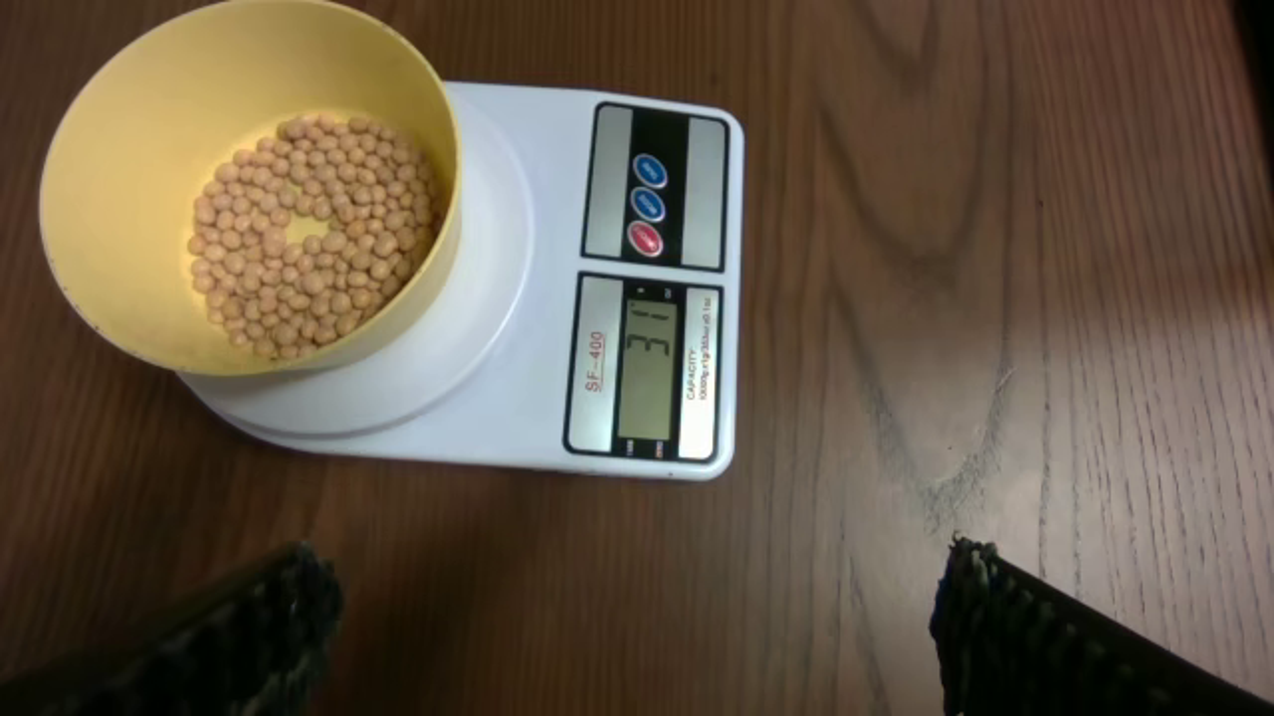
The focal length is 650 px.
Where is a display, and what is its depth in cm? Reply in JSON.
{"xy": [647, 366], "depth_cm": 24.0}
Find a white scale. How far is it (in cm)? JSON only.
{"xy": [560, 368], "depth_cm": 23.6}
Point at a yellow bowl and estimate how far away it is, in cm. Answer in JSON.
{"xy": [249, 62], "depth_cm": 21.2}
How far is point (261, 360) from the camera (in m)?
0.207
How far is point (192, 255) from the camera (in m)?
0.216
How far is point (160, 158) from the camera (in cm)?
21.1
